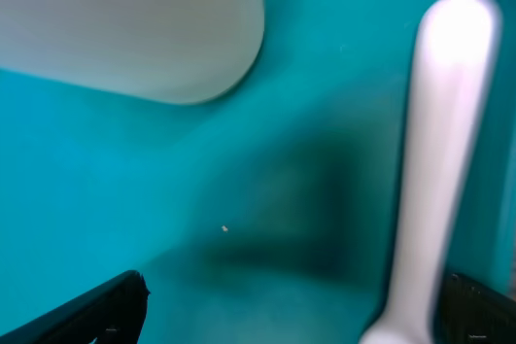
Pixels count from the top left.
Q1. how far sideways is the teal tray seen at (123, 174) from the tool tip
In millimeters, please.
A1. 66 mm to the left.

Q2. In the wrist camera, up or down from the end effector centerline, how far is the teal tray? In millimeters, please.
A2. 20 mm up.

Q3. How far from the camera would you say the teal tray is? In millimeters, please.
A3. 123 mm.

